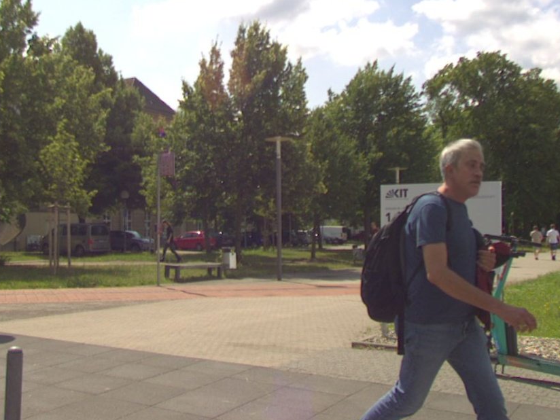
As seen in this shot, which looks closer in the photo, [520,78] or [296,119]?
[296,119]

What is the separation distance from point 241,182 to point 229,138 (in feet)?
9.78

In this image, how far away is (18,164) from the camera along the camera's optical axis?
2053 cm

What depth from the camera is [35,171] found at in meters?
21.2

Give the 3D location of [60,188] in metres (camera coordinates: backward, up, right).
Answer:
(-18.32, 0.58, -6.16)

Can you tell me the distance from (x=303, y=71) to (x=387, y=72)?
1235 cm

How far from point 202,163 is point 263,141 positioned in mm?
2456

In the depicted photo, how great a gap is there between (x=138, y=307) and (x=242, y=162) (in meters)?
12.8

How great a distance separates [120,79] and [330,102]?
14489 mm

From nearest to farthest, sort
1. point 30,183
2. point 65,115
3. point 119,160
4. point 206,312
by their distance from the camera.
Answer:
point 206,312, point 30,183, point 65,115, point 119,160

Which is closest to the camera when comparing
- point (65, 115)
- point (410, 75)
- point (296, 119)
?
point (65, 115)

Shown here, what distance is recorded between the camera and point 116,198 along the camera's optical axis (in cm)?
4359

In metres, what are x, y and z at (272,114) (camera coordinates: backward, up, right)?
(-24.31, 3.30, -0.36)

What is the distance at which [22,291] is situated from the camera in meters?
14.4

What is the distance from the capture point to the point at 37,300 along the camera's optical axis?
1257 cm

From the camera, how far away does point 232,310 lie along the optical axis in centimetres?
1137

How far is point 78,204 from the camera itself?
22214 mm

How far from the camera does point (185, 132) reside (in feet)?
79.6

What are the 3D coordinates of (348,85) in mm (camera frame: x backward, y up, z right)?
(-38426, 6661, 3592)

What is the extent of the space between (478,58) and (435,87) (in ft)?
14.2

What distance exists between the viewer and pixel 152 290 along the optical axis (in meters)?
15.1

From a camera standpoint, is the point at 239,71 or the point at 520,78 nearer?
the point at 239,71

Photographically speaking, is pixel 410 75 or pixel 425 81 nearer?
pixel 410 75
